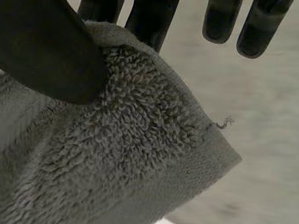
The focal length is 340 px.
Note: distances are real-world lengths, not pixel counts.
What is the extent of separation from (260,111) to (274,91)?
3.8 centimetres

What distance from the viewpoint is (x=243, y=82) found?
593 millimetres

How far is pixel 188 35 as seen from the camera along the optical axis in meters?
0.634

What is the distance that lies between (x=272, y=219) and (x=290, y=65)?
0.823 ft

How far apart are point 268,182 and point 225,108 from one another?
14.2 centimetres

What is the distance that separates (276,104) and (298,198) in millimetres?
155

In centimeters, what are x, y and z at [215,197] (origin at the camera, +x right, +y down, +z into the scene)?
(11.6, 15.2, 60.2)

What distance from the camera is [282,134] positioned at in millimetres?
565

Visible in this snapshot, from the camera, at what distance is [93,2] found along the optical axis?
0.506 feet

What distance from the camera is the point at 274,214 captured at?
0.563m

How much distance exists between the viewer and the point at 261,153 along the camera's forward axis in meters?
0.576

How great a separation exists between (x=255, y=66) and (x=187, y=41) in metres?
0.129

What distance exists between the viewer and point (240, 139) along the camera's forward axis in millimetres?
591

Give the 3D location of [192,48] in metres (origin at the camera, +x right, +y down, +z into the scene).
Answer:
(0.077, -0.115, 0.631)

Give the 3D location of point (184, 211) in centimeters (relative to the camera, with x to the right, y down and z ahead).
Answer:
(6.5, 18.4, 62.2)

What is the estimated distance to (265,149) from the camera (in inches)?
22.58

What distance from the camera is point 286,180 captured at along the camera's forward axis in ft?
1.834
